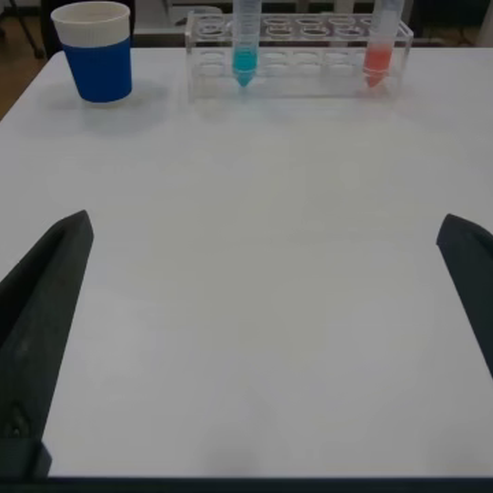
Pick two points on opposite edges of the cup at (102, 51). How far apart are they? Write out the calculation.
Real size ≈ 6.4 cm
Edge pixels: (64, 52), (128, 51)
Size in pixels = √((128 - 64)² + (52 - 51)²) = 64 px
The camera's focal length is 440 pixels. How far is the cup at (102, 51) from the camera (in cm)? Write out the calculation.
Depth = focal length · real size / size in pixels = 440 · 6.4 / 64 = 44.0 cm
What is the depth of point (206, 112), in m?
0.477
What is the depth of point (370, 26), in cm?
46.9
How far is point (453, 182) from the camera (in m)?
0.387
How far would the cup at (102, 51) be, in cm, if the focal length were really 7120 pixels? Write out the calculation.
Depth = focal length · real size / size in pixels = 7120 · 6.4 / 64 = 712.0 cm
